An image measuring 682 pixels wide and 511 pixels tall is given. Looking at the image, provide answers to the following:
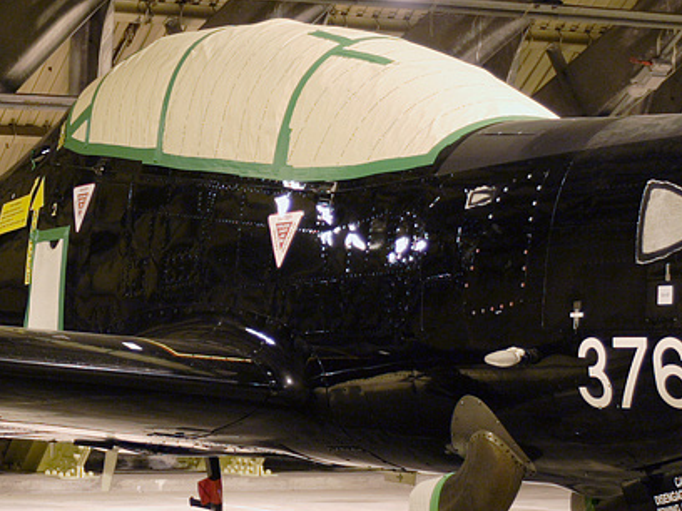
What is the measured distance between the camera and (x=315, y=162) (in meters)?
6.45

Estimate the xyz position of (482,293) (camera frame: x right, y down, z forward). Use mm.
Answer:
(483, 130, 5664)

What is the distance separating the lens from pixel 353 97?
6466 millimetres

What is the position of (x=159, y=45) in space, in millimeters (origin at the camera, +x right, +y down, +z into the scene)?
(-805, -930, 7249)

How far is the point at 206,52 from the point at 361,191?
1133mm

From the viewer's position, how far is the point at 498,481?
5.29 meters

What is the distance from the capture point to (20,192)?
25.5ft

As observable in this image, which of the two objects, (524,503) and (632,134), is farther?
(524,503)

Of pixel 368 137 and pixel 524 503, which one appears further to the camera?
pixel 524 503

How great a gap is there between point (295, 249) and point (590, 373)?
5.08 feet

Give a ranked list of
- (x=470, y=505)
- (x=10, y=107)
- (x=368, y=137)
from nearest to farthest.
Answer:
(x=470, y=505), (x=368, y=137), (x=10, y=107)

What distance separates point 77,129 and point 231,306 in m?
1.40

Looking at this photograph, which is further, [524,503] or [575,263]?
[524,503]

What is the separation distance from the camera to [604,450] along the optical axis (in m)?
5.30

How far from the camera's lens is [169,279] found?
6.88 m

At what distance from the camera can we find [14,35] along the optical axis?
1429 centimetres

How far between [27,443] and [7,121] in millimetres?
3928

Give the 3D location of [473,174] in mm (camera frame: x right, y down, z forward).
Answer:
(470, -287, 5879)

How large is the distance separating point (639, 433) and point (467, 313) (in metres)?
0.80

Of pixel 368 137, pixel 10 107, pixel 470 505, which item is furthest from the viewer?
pixel 10 107

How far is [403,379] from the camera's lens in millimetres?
5884

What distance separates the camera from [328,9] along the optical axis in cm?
1531

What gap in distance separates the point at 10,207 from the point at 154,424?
6.65ft
